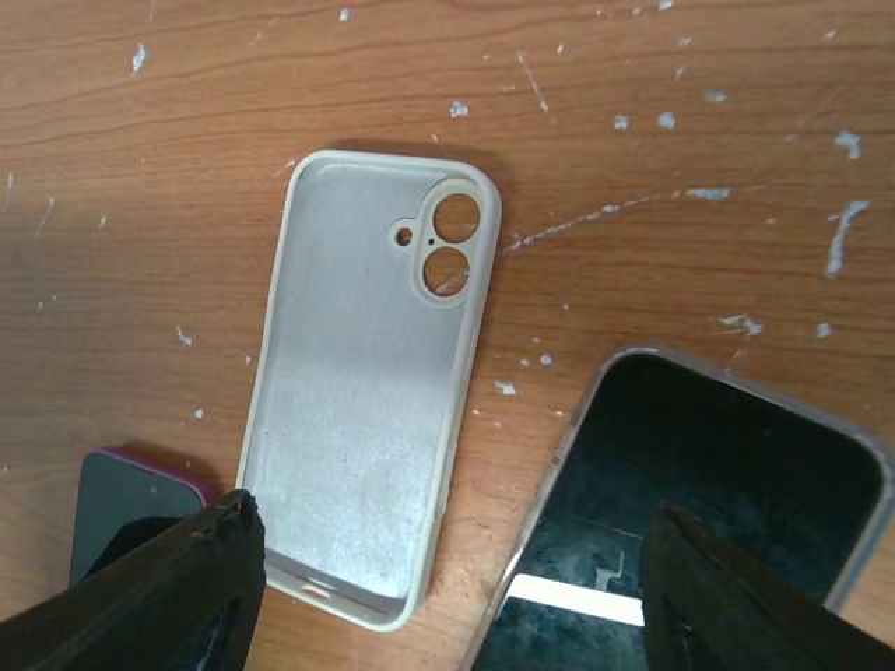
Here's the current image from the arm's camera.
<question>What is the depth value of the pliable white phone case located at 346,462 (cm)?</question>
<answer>19.3</answer>
